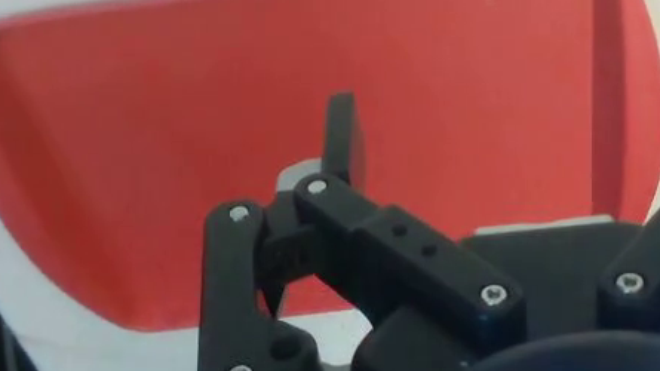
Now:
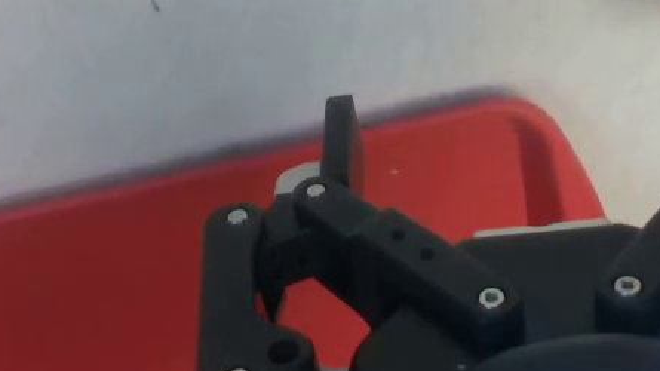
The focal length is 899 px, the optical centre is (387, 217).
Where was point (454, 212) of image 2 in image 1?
[533, 43]
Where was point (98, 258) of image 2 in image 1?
[248, 52]
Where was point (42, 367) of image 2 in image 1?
[187, 151]
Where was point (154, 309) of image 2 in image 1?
[283, 107]
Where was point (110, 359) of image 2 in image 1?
[241, 151]
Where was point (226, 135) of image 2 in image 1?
out of view
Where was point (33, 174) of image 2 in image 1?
out of view
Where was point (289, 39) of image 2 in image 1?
out of view
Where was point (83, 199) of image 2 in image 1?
out of view
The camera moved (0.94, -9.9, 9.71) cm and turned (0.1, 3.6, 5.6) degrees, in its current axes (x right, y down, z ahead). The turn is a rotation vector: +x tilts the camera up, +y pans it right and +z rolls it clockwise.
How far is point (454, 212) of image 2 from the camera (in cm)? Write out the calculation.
Same point in image 1: (533, 43)
Lens distortion: small
Without the rotation = (533, 43) rotated by (-0.1, -3.6, -5.6) degrees = (458, 35)
Parallax in y = 35 - 212 = -177 px
Pixels from centre = 35 - 217 = -182 px
Depth = (focal length * move down - pixels from centre * move ahead) / parallax = (899 * (-9.9) - (-182) * 9.71) / (-177) = (-8900.1 - (-1767.22)) / (-177) = -7132.88 / (-177) = 40.3 cm
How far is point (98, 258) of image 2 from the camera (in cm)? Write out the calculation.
Same point in image 1: (248, 52)
Lens distortion: small
Without the rotation = (248, 52) rotated by (-0.1, -3.6, -5.6) degrees = (174, 69)
Parallax in y = 69 - 258 = -189 px
Pixels from centre = 69 - 217 = -148 px
Depth = (focal length * move down - pixels from centre * move ahead) / parallax = (899 * (-9.9) - (-148) * 9.71) / (-189) = (-8900.1 - (-1437.08)) / (-189) = -7463.02 / (-189) = 39.5 cm
